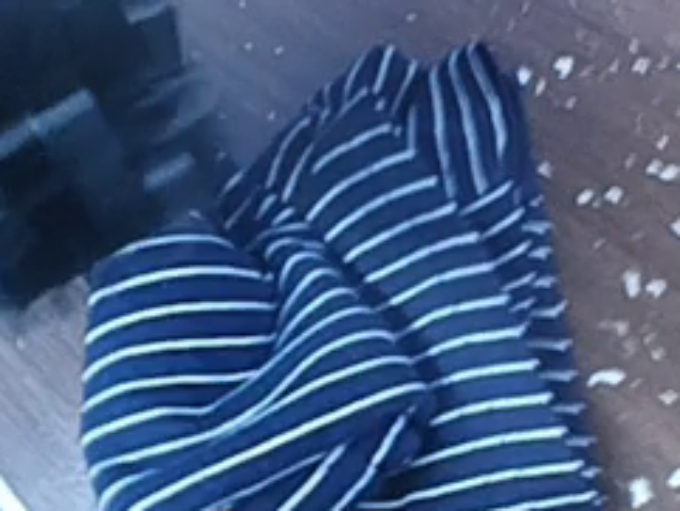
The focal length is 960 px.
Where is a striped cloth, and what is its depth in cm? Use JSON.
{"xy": [337, 376], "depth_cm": 16.9}
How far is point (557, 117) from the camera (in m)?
0.212
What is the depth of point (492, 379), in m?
0.176
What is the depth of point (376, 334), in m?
0.174
